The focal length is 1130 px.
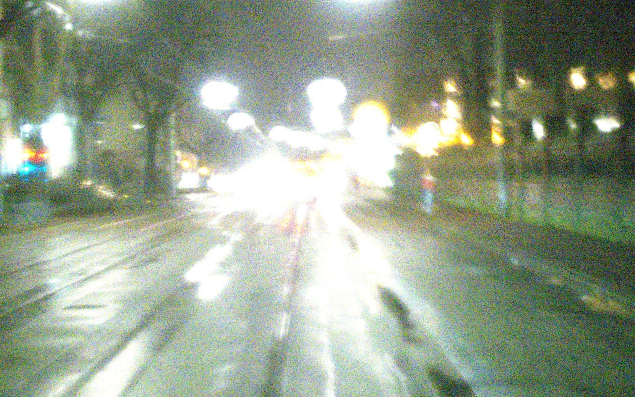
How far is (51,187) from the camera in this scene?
40003mm

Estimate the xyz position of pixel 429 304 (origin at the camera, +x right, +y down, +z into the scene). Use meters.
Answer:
(1.32, 1.27, 13.21)

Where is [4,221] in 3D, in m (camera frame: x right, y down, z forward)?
(-9.26, 0.80, 33.76)

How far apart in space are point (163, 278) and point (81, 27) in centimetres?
2664

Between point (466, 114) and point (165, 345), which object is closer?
point (165, 345)

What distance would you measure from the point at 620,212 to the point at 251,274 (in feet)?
31.8

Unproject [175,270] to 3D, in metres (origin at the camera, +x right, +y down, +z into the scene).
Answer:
(-2.17, 1.17, 17.59)

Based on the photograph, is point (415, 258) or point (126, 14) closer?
point (415, 258)

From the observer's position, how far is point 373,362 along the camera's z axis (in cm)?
916

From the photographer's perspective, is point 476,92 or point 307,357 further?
point 476,92

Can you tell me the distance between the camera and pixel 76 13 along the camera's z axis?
134ft

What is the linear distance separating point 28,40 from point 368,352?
106 ft

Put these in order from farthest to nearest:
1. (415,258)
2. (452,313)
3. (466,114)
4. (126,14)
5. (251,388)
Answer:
(466,114) > (126,14) > (415,258) > (452,313) > (251,388)

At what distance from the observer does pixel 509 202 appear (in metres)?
35.0

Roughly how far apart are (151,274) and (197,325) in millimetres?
5692

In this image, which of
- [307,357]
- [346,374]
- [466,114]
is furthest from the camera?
[466,114]

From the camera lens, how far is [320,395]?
25.2 feet

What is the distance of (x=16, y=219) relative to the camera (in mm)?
34327

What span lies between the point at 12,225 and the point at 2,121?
3.18 m

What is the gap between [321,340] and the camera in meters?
10.2

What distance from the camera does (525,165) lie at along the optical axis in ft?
112

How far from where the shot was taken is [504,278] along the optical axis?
54.2 feet

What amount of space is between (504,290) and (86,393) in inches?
343
